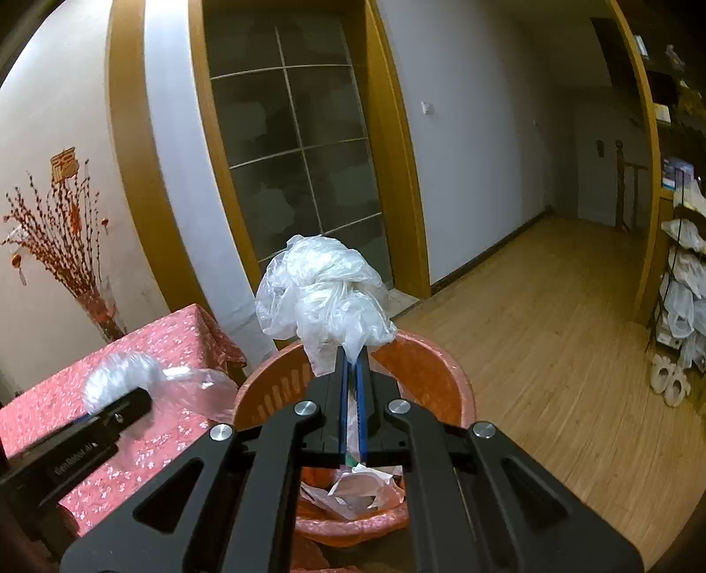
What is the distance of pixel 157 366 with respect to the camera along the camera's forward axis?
149mm

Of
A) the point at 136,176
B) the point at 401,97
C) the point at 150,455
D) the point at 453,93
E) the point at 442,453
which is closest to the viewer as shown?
the point at 442,453

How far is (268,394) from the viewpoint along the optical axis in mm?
344

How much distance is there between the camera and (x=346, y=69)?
50.14 inches

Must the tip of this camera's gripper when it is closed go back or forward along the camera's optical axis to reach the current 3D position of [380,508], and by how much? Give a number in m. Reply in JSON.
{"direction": "forward", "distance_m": 0.124}

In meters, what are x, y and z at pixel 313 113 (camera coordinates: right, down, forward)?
(-0.212, -0.968, 1.285)

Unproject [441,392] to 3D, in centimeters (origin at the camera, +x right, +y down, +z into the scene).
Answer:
(11.2, 13.2, 31.1)

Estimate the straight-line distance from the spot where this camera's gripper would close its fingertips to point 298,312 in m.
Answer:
0.037

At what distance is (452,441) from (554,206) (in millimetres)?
4203

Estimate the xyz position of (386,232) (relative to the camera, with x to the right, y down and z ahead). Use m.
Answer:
(0.233, -0.361, 1.778)

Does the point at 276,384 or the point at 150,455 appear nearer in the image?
the point at 150,455

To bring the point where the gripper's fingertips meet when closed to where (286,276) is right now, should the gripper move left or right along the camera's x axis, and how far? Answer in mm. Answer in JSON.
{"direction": "left", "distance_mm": 38}

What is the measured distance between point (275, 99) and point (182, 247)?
0.906 meters

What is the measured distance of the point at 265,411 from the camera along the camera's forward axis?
0.329 meters

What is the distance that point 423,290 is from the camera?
1726 mm

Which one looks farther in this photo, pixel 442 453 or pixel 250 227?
pixel 250 227

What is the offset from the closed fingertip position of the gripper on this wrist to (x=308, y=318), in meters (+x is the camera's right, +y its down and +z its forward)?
(-0.022, -0.021, 0.001)

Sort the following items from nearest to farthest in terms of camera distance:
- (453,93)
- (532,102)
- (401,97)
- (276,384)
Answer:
(276,384) → (401,97) → (453,93) → (532,102)

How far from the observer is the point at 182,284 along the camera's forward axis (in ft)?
3.017

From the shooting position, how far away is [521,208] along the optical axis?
2.324 metres

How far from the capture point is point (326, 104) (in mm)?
1304

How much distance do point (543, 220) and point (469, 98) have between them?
203.3 centimetres

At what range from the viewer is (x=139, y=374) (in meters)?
0.137

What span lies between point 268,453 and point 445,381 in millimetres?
277

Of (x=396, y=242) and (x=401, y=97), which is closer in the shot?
(x=401, y=97)

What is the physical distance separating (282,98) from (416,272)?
1.317 metres

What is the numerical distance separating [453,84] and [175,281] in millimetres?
2023
